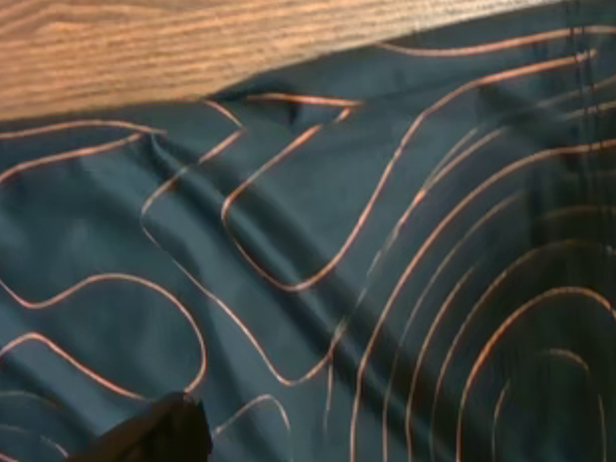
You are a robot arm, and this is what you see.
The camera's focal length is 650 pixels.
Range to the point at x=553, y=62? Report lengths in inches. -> 6.7 in
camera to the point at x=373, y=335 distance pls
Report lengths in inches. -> 7.9 in
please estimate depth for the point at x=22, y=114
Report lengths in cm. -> 23.3 cm
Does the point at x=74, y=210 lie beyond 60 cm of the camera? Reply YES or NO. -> NO
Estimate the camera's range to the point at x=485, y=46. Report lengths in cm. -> 17.6 cm
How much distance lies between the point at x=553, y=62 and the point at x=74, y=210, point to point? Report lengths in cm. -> 16.1 cm
